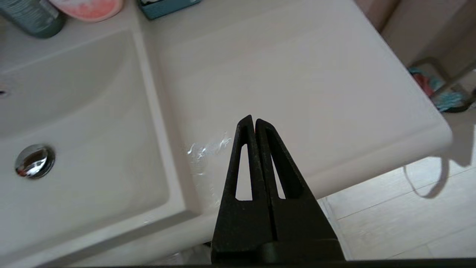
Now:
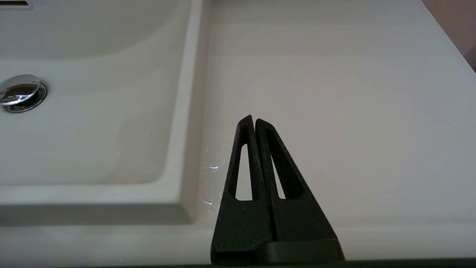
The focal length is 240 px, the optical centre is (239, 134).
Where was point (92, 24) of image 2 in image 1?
[62, 85]
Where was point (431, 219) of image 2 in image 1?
[350, 156]
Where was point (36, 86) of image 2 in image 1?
[43, 151]
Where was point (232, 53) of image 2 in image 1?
[184, 73]
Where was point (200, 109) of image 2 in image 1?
[176, 133]
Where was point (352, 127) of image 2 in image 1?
[288, 106]
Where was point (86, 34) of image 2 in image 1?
[61, 95]
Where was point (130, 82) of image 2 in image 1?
[114, 122]
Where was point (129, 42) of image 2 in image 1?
[98, 89]
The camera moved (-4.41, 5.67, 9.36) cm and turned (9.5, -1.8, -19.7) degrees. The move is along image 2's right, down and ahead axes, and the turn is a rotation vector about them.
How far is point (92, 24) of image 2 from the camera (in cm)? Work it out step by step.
Same point in image 1: (62, 85)
Lens distortion: small
Without the rotation = (62, 85) rotated by (-9.5, 1.8, 19.7) degrees = (98, 73)
Parallax in y = 73 - 24 = 49 px
Pixels from centre = 73 - 134 = -61 px
Depth = (focal length * move down - pixels from centre * move ahead) / parallax = (240 * 5.67 - (-61) * 9.36) / 49 = (1360.8 - (-570.96)) / 49 = 1931.76 / 49 = 39.4 cm
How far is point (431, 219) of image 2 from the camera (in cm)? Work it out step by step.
Same point in image 1: (350, 156)
Lens distortion: small
Without the rotation = (350, 156) rotated by (-9.5, 1.8, 19.7) degrees = (342, 237)
Parallax in x = 342 - 431 = -89 px
Pixels from centre = 342 - 239 = 103 px
Depth = (focal length * move right - pixels from centre * move ahead) / parallax = (240 * (-4.41) - 103 * 9.36) / (-89) = (-1058.4 - 964.08) / (-89) = -2022.48 / (-89) = 22.7 cm
